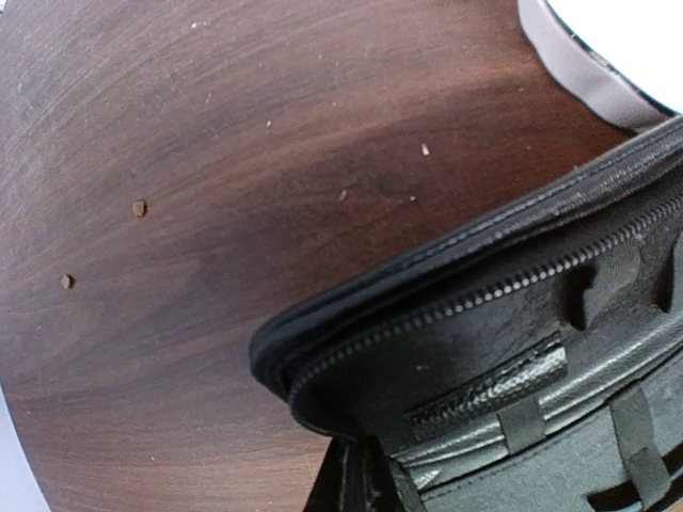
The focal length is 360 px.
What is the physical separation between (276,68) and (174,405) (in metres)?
0.177

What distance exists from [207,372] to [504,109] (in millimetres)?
182

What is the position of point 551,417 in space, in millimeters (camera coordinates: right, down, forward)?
(86, 65, 129)

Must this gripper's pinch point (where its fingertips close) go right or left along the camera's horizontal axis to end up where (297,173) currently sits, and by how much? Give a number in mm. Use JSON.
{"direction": "left", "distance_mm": 24}

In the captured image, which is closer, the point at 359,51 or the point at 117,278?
the point at 359,51

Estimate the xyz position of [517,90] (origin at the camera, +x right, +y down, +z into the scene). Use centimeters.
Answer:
(7.5, -7.9, 13.6)

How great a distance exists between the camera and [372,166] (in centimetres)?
14.6

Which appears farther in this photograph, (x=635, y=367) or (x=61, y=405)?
(x=61, y=405)

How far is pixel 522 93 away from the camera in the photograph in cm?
13.6

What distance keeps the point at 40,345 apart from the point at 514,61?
1.089ft

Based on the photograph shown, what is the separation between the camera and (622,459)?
0.400ft

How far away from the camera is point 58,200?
0.585 feet

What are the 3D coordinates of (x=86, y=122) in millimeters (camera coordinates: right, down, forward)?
(-169, -93, 175)

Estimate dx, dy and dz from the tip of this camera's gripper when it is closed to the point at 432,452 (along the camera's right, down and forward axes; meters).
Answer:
(0.033, 0.024, 0.039)

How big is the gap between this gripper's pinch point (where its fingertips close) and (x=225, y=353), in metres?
0.088

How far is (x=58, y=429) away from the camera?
0.181m

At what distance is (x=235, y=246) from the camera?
0.156 m

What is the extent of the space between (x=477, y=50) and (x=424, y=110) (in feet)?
0.139

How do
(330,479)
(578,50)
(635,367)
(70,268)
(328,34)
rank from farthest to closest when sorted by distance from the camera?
(70,268), (328,34), (635,367), (578,50), (330,479)

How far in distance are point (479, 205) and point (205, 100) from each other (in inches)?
5.57

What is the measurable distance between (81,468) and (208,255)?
19.6 cm

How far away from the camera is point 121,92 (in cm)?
17.0

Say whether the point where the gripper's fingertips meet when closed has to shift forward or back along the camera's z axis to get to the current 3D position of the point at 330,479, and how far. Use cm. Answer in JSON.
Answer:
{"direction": "back", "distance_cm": 2.3}

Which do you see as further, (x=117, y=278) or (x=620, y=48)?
(x=117, y=278)

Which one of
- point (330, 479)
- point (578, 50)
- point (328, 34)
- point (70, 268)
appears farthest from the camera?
point (70, 268)

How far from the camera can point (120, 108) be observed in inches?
6.69

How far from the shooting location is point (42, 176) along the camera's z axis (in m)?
0.182
